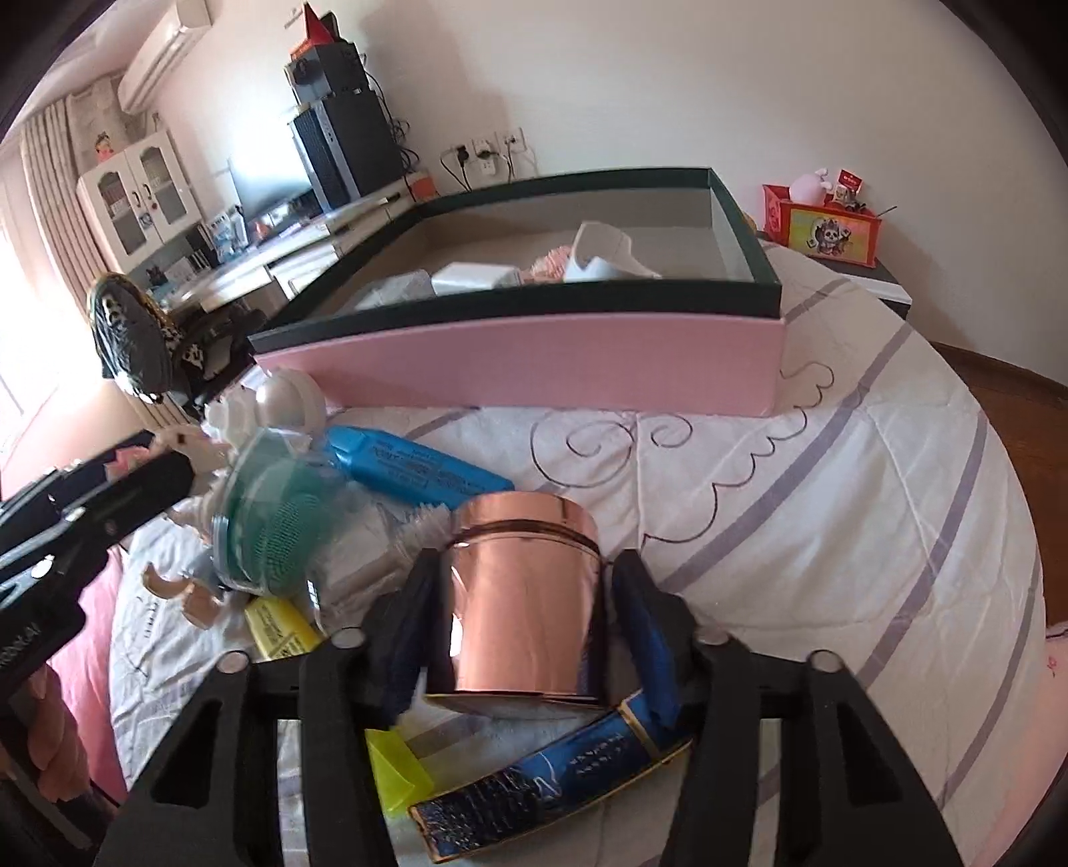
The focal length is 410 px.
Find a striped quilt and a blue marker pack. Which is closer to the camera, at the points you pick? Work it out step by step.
Striped quilt: at (835, 507), depth: about 11.2 cm
Blue marker pack: at (414, 467), depth: about 16.0 cm
Comparison: 11.2 < 16.0
Answer: striped quilt
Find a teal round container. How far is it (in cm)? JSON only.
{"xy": [274, 527], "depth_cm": 12.3}
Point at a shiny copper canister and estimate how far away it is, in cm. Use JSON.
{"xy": [524, 601], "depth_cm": 8.9}
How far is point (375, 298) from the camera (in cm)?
23.7
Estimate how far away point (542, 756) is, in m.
0.08
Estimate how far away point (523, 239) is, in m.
0.33
